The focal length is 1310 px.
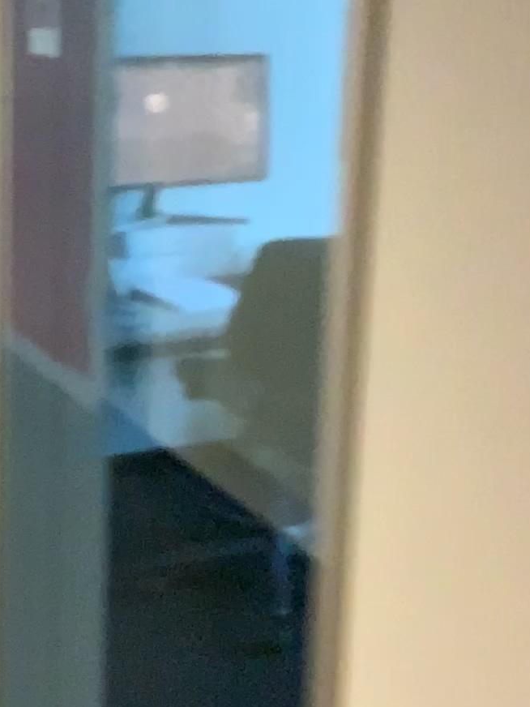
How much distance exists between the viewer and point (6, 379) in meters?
0.99

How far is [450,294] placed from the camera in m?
0.49

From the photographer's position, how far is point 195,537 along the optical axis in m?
1.08

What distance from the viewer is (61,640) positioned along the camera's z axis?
104cm

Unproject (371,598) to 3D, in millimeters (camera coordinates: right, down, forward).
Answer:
(44, 101, 563)

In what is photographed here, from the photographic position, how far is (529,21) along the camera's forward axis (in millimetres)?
442

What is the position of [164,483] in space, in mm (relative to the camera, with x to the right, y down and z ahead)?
(-80, 103, 1057)

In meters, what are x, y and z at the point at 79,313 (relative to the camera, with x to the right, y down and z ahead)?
(-0.14, -0.03, 0.97)

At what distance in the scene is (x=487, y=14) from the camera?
1.49 ft

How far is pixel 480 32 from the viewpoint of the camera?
1.49ft

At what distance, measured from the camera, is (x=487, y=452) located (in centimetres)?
48

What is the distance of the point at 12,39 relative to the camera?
0.93 m
